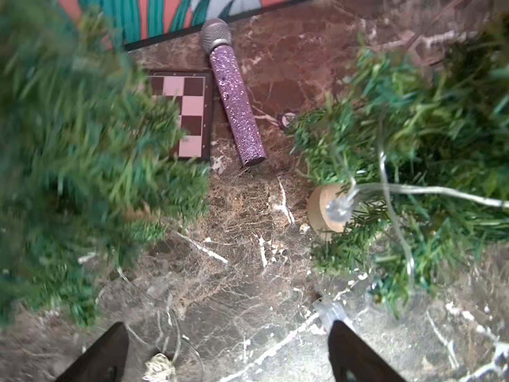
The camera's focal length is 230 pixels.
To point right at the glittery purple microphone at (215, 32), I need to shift two centimetres to the left and fifteen centimetres up.
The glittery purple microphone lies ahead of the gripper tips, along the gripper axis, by thirty-eight centimetres.
